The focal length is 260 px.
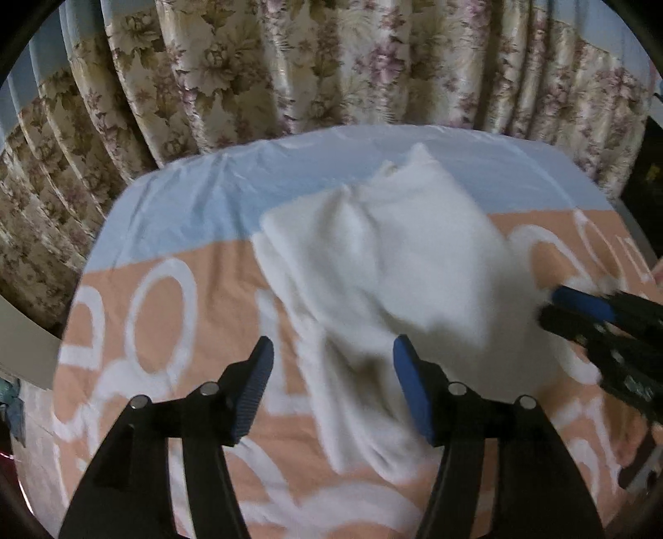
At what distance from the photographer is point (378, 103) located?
0.495 m

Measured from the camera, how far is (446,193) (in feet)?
0.691

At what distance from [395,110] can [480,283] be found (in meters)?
0.515

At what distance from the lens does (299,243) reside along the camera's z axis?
0.191 meters

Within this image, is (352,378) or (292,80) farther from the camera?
(292,80)

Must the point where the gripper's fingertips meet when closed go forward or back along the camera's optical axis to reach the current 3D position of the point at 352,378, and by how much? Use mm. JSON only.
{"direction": "forward", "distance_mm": 39}

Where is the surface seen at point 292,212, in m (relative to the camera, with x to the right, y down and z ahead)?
(-0.033, -0.051, 0.211)

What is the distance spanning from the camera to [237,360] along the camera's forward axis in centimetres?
19.0

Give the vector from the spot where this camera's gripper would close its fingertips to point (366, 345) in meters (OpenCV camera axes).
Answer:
(0.023, 0.013, 0.029)

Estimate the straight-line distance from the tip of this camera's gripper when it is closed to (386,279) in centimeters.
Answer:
6.9

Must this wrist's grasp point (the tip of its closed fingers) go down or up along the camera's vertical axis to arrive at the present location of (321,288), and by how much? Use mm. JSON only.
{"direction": "up", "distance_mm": 23}

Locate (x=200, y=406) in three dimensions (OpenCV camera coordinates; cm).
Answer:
(-4.1, 4.2, 6.4)

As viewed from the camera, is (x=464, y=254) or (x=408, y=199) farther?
(x=408, y=199)

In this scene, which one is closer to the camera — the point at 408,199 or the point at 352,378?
the point at 352,378

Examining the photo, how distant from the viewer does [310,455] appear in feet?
0.481

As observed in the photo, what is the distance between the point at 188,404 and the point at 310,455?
0.124m

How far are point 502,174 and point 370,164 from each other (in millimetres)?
217

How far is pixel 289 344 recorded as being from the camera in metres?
0.197

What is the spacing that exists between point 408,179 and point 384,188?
28mm

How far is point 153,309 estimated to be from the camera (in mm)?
220

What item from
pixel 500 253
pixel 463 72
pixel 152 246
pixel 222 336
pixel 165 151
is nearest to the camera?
pixel 500 253

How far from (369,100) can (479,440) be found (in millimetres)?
653

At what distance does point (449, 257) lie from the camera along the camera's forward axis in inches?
6.94

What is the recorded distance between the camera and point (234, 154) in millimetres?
370

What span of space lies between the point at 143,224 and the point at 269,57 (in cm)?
45.6

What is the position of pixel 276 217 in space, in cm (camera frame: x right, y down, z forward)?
(-4.7, -4.6, 20.8)

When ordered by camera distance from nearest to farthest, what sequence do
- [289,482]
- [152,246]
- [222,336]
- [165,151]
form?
[289,482] < [222,336] < [152,246] < [165,151]
